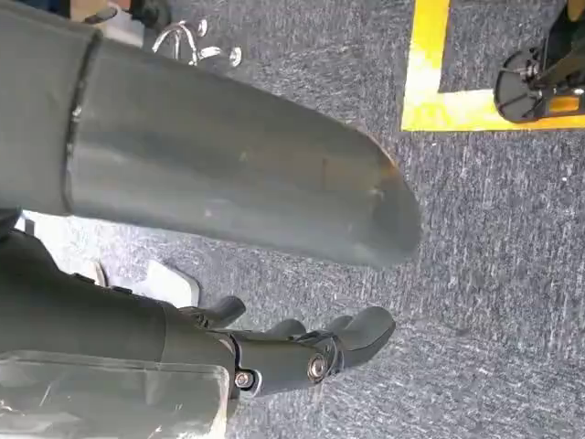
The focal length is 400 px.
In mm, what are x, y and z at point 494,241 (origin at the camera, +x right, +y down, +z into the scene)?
(267, 30, 527)

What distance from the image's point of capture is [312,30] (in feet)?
2.41

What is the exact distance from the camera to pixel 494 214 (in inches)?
20.72

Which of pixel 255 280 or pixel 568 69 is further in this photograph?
pixel 255 280

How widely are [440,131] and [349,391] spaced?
456 mm

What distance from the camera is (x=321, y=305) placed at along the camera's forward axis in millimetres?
727

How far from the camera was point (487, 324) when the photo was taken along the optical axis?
1.745 ft

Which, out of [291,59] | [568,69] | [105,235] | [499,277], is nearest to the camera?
[568,69]

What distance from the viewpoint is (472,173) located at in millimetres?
544

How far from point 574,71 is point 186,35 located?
0.87 meters

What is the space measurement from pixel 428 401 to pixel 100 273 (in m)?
1.25

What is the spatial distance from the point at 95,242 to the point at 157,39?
2.571 feet

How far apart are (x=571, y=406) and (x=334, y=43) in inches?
25.16

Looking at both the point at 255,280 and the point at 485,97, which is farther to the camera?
the point at 255,280

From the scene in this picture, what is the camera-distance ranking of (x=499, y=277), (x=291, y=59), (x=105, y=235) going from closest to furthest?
(x=499, y=277)
(x=291, y=59)
(x=105, y=235)

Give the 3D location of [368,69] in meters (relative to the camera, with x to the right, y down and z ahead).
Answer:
(0.126, -0.249, 0.657)

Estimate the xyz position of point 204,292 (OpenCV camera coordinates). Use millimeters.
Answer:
(-219, 181, 979)

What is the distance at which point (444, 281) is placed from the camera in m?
0.57

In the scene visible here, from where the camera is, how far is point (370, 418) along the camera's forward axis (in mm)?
656

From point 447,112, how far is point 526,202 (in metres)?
0.17

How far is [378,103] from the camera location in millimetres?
645

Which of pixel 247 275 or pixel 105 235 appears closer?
pixel 247 275

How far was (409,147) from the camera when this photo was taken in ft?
1.99
